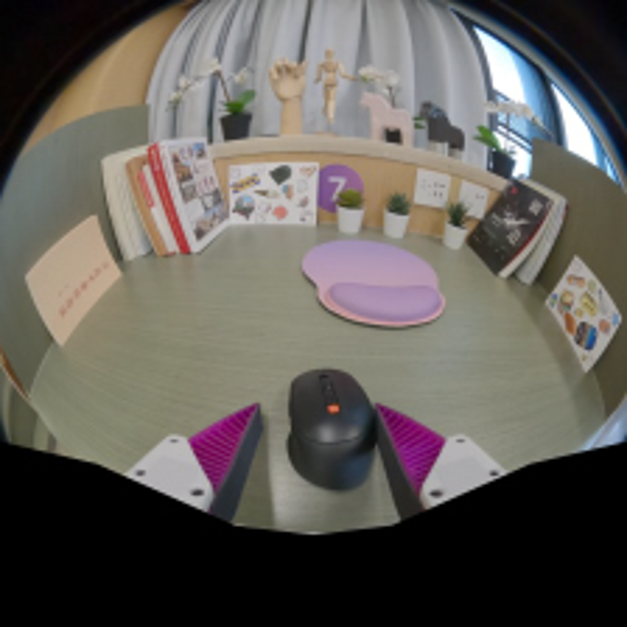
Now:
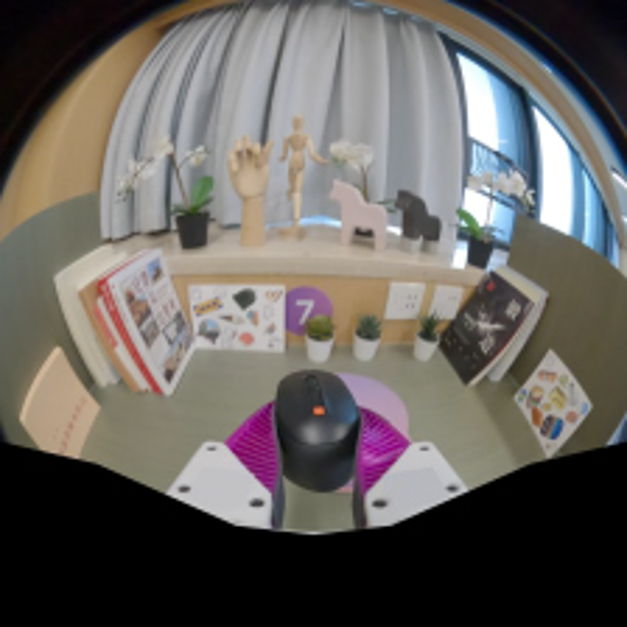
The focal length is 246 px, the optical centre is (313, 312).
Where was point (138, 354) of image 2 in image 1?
[174, 209]
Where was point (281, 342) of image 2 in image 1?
[313, 216]
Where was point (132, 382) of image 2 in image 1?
[161, 243]
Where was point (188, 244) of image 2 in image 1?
[231, 136]
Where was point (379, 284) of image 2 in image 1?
[407, 168]
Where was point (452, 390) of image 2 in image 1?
[483, 275]
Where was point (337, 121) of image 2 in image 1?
[367, 61]
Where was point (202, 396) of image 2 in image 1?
[230, 251]
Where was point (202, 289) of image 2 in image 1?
[242, 168]
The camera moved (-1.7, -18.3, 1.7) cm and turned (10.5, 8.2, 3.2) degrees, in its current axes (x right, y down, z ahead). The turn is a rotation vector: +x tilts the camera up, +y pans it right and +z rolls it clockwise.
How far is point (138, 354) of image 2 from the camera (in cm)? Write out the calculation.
Same point in image 1: (174, 209)
Lens distortion: too large to triangulate
Depth by eye ~ 34.1 cm
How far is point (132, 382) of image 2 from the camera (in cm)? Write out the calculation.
Same point in image 1: (161, 243)
Lens distortion: too large to triangulate
Depth by eye ~ 37.0 cm
